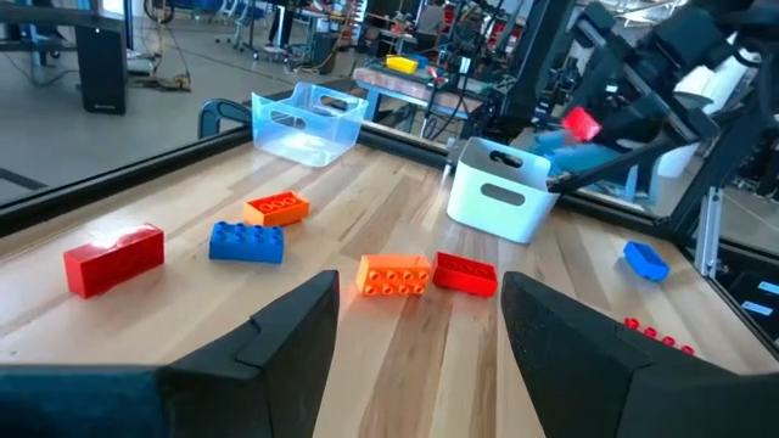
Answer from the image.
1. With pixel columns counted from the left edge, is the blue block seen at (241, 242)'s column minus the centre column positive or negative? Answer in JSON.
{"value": "negative"}
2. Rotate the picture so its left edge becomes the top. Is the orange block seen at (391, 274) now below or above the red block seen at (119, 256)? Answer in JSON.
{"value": "below"}
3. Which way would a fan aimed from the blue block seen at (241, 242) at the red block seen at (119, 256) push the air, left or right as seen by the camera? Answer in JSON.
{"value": "left"}
